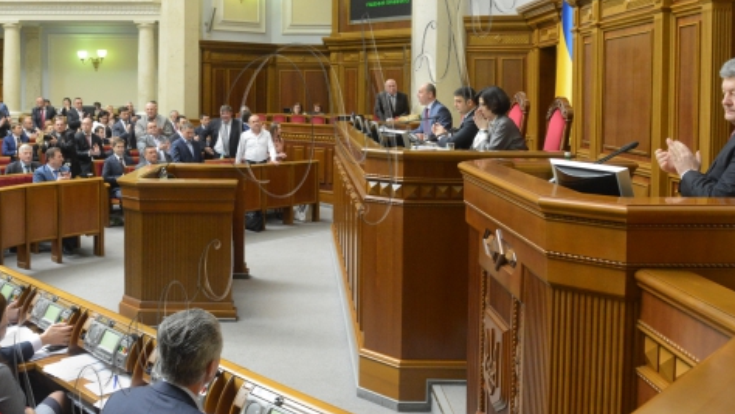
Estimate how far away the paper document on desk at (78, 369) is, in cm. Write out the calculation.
Edges: (45, 373), (102, 363)
Actual span ~ 23.2 cm
Span in the image = sqrt((102 - 45)**2 + (373 - 363)**2) = 58 px
Focal length ~ 870 px
Depth = focal length * actual span / span in the image = 870 * 23.2 / 58 = 348.0 cm
